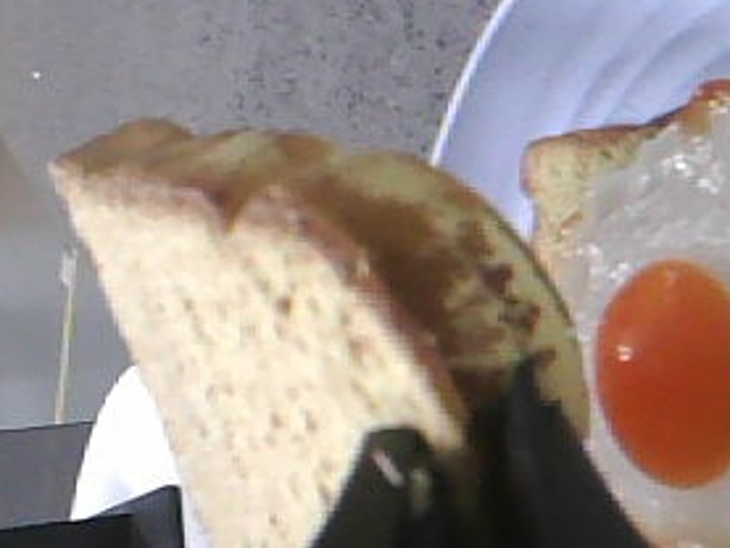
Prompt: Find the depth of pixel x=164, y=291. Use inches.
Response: 6.0 in

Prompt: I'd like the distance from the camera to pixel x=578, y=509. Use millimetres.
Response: 95 mm

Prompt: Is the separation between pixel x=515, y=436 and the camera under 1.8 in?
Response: no

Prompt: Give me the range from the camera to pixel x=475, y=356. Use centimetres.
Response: 10.7 cm

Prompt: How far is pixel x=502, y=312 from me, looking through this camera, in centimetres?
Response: 11.1 cm

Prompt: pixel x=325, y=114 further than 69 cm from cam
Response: no

